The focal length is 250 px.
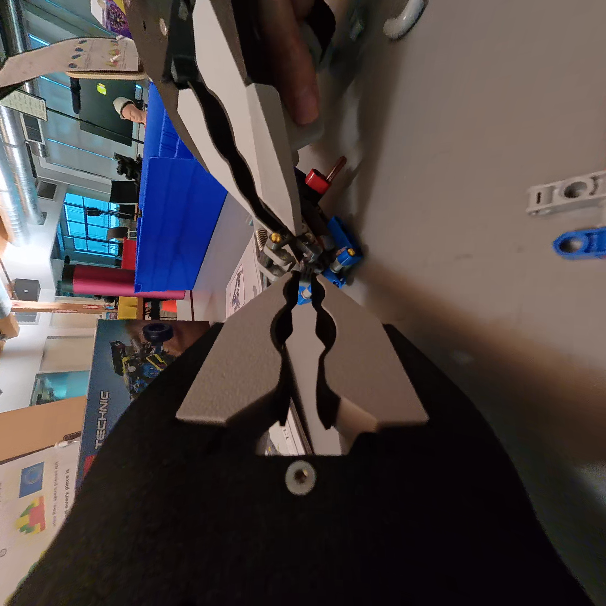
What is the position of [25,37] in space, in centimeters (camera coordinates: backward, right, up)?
(-409.0, -446.0, 427.7)

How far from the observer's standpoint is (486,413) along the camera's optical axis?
0.317ft

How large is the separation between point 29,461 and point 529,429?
50.4cm

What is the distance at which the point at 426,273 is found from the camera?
0.119 meters

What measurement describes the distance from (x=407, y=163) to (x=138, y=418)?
15.4cm

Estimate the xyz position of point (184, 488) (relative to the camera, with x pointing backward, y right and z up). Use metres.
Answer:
(-0.048, -0.022, -0.035)

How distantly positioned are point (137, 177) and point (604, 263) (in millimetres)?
3609

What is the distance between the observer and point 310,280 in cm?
14.3

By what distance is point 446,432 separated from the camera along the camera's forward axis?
0.062 metres

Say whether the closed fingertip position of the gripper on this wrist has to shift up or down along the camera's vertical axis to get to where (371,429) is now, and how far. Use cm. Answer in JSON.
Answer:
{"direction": "down", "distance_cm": 4.6}

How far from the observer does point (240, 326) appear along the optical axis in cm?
9.5

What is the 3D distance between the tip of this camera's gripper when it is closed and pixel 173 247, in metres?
0.356

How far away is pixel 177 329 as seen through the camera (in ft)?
1.214

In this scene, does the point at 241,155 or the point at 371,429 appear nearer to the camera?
the point at 371,429

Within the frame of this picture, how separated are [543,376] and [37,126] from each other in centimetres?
782.6

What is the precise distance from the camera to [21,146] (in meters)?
4.609

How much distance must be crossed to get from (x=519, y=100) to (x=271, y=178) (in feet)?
0.326

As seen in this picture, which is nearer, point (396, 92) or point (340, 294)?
point (340, 294)

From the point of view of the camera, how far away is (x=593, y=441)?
7.4 centimetres

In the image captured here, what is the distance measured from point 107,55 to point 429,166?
1.200 m

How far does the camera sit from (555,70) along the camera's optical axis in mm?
86

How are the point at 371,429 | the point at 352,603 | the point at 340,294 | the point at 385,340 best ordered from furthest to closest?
1. the point at 340,294
2. the point at 385,340
3. the point at 371,429
4. the point at 352,603

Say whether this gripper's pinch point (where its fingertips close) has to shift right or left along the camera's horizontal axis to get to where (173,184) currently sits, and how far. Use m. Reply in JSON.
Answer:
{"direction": "left", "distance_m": 0.170}

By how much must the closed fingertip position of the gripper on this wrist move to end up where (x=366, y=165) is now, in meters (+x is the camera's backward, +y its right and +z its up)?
(-0.001, 0.038, 0.069)

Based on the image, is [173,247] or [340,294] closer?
[340,294]

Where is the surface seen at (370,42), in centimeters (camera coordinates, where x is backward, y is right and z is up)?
(-15.6, 4.2, 16.0)

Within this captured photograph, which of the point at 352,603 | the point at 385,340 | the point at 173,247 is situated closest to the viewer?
the point at 352,603
